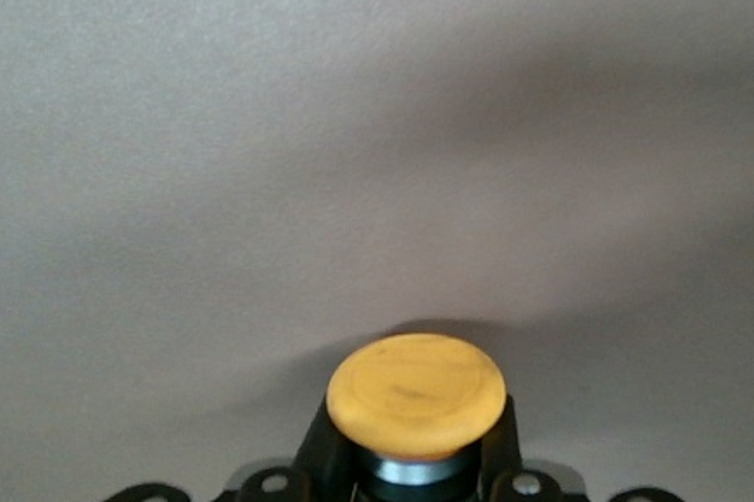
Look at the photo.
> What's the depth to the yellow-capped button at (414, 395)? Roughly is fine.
0.14m
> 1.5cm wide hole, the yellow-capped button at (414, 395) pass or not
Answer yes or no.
no
